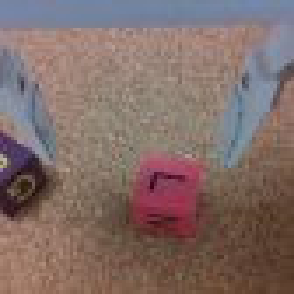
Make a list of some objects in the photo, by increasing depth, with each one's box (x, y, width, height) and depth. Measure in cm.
red letter cube: [133, 154, 70, 84], 20.5 cm
purple letter cube: [0, 133, 46, 84], 22.7 cm

